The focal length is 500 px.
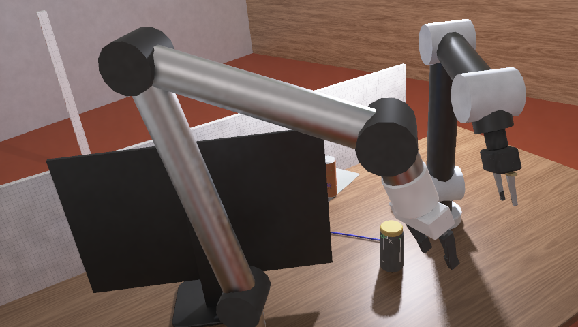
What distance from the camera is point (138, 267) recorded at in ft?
3.91

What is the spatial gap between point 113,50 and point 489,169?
75.3 centimetres

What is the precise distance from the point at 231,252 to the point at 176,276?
0.34 metres

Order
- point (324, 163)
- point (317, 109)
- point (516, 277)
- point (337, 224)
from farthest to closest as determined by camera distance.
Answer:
point (337, 224), point (516, 277), point (324, 163), point (317, 109)

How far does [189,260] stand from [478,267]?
73.4cm

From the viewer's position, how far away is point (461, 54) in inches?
43.28

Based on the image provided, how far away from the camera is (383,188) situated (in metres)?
1.68

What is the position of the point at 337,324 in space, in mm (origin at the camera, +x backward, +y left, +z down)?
(-1155, -113, 374)

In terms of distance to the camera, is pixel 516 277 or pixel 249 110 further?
pixel 516 277

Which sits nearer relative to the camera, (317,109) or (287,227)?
(317,109)

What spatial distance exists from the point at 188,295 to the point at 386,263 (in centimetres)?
51.6

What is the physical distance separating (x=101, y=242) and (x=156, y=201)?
17.1 centimetres

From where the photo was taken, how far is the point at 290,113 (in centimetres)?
73.9

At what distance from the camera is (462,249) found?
4.433 feet

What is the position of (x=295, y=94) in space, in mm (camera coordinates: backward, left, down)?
(-741, -10, -103)

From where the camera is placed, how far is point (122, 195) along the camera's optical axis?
110.2 centimetres

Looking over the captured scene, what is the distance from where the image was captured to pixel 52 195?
5.260ft

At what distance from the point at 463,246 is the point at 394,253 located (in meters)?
0.23

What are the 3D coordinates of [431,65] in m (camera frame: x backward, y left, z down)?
(-1.270, -0.363, -0.250)

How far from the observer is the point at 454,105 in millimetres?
1040

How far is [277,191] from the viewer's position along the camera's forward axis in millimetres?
1128

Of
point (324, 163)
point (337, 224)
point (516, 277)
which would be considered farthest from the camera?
point (337, 224)

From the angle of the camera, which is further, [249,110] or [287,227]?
[287,227]
